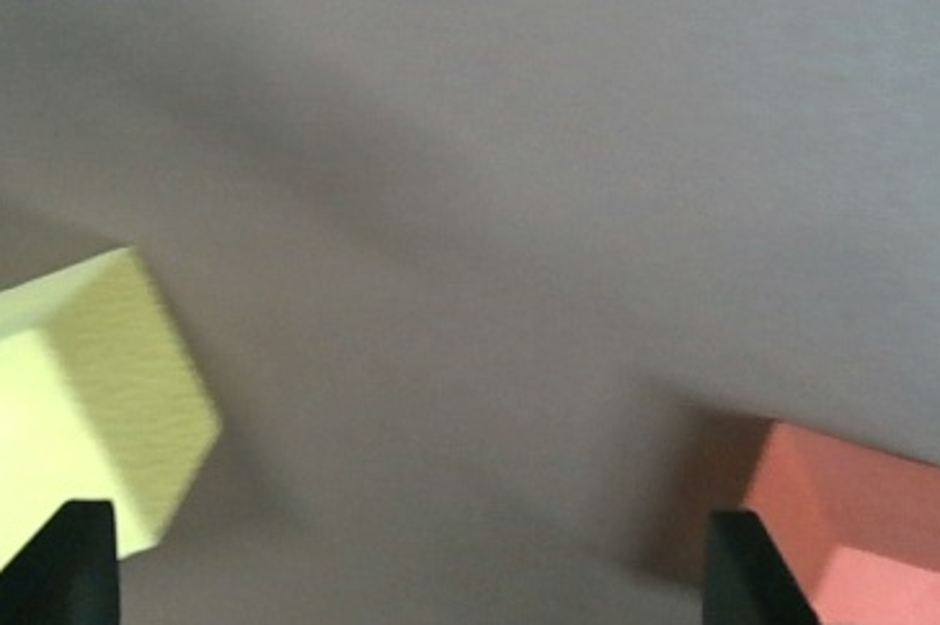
Relative to the jaws and in their own frame, the yellow block seen at column 45, row 391 is 8.6 centimetres to the left, 1.0 centimetres up and 6.0 centimetres forward.
I need to move sideways to line up with the orange block seen at column 899, row 546, and the move is 11.0 centimetres to the right.
Depth-wise, along the approach, the orange block seen at column 899, row 546 lies in front of the fingers by 6.7 centimetres.
